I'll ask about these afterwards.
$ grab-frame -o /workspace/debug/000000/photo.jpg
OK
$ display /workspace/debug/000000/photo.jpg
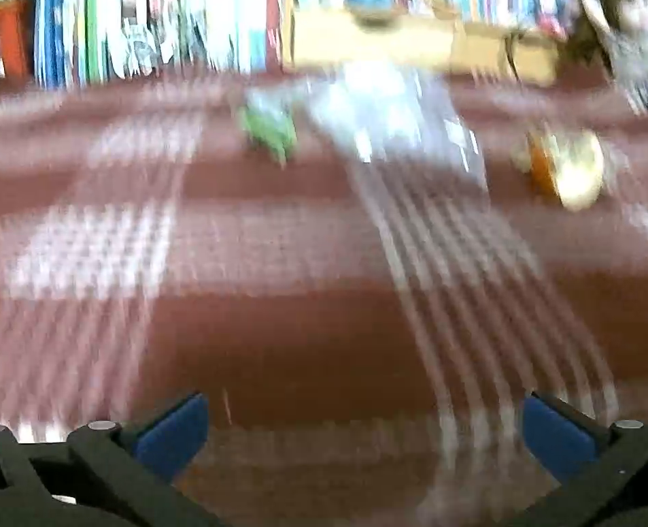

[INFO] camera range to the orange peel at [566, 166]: 337 millimetres.
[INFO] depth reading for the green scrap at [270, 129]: 338 millimetres.
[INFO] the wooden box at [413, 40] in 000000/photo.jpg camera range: 670 millimetres.
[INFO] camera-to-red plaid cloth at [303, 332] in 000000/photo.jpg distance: 221 millimetres.
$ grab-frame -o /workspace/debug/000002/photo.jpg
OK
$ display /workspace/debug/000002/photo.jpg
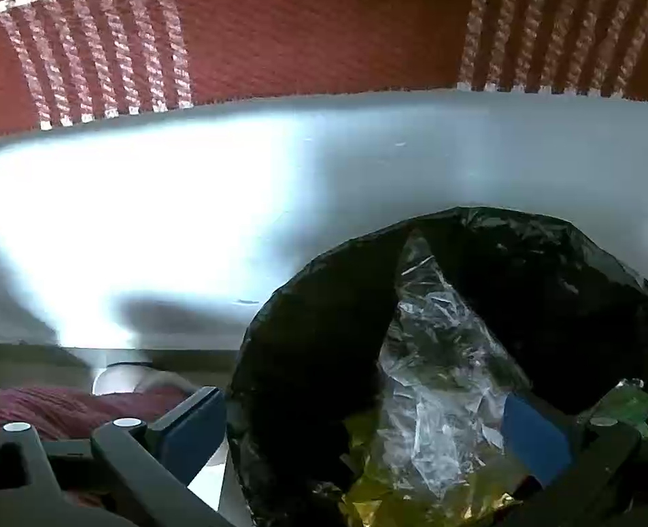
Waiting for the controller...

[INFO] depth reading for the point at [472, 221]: 323 millimetres.
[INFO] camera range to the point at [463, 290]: 354 millimetres.
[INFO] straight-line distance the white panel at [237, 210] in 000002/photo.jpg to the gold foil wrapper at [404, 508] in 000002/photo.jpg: 255 millimetres.
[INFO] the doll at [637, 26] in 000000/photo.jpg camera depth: 562 millimetres.
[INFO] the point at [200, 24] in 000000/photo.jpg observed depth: 649 millimetres.
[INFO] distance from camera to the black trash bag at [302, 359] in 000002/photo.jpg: 333 millimetres.
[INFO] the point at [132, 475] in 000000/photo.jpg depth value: 76 millimetres.
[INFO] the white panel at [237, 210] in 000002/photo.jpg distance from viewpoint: 397 millimetres.
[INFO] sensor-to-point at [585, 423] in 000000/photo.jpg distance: 97 millimetres.
